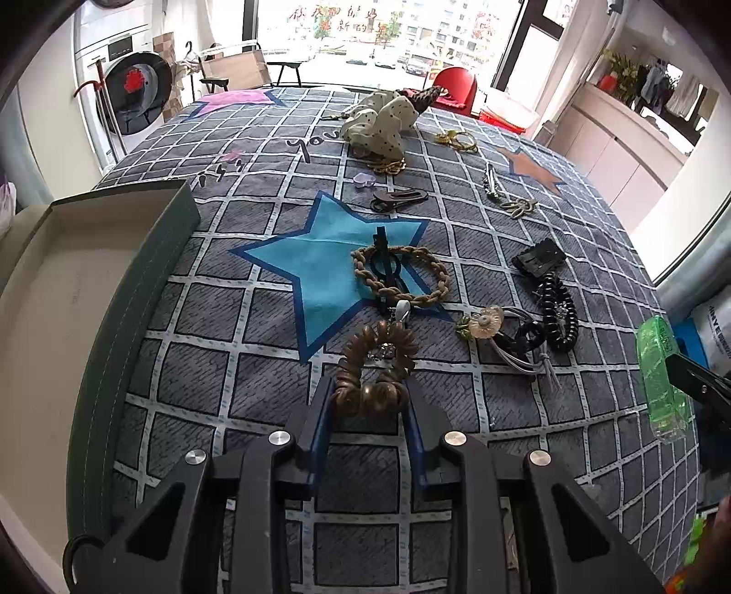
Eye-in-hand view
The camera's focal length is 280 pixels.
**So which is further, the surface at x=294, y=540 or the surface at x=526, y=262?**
The surface at x=526, y=262 is the farther one.

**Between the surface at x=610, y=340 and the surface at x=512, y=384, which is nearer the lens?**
The surface at x=512, y=384 sits closer.

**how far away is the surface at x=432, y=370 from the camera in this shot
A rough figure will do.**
The surface at x=432, y=370 sits about 14cm away.

